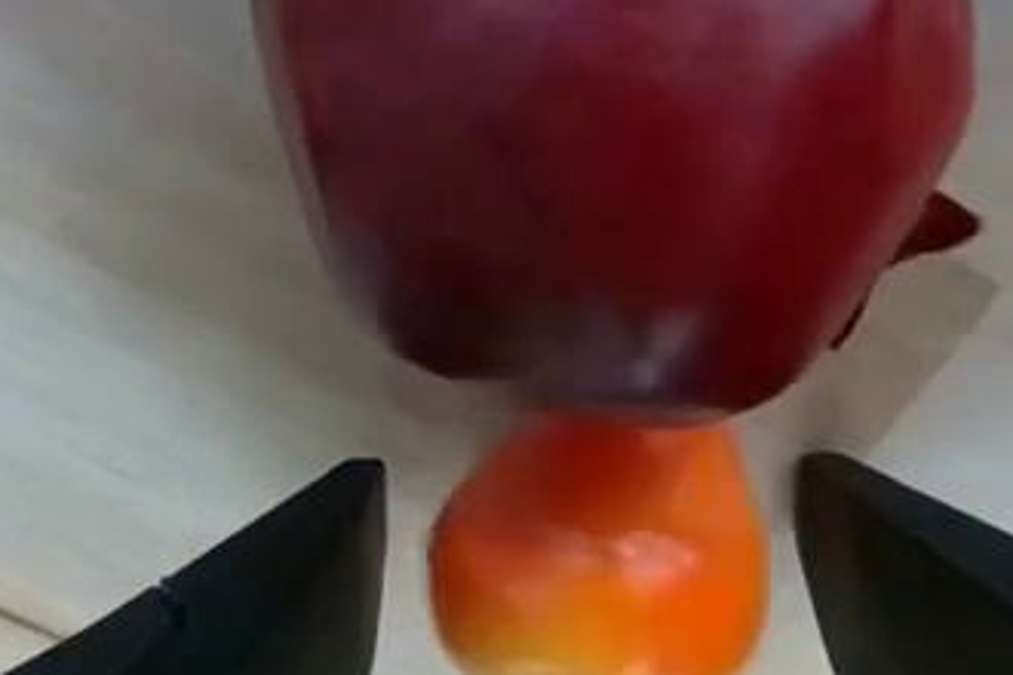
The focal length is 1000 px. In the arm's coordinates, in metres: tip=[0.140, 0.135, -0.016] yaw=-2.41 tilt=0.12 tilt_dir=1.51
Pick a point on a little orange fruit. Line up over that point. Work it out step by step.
Little orange fruit: at (600, 572)
Where the gripper would land: (615, 512)
Error right in the image ≈ -0.002 m
Error up in the image ≈ 0.003 m
Image right, in the arm's axes = (cos(yaw), sin(yaw)) = (cos(-2.41), sin(-2.41)) = (-0.744, -0.668)
Image up, in the arm's axes = (-sin(yaw), cos(yaw)) = (0.668, -0.744)
Move = error right · image right + error up · image up = -0.002 · (-0.744, -0.668) + 0.003 · (0.668, -0.744) = (0.003, -0.001) m
Goal = tip + move = (0.140, 0.135) + (0.003, -0.001) = (0.143, 0.134) m
Distance to move = √(0.003² + (-0.001)²) = 0.003 m
Lined up before the move (within 0.02 m)? 0.003 < 0.02, so yes
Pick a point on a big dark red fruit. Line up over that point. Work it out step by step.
Big dark red fruit: at (612, 87)
Where the gripper would land: (615, 512)
Error right in the image ≈ -0.003 m
Error up in the image ≈ 0.052 m
Image right, in the arm's axes = (cos(yaw), sin(yaw)) = (cos(-2.41), sin(-2.41)) = (-0.744, -0.668)
Image up, in the arm's axes = (-sin(yaw), cos(yaw)) = (0.668, -0.744)
Move = error right · image right + error up · image up = -0.003 · (-0.744, -0.668) + 0.052 · (0.668, -0.744) = (0.037, -0.037) m
Goal = tip + move = (0.140, 0.135) + (0.037, -0.037) = (0.177, 0.098) m
Distance to move = √(0.037² + (-0.037)²) = 0.052 m
Lined up before the move (within 0.02 m)? 0.052 ≥ 0.02, so no
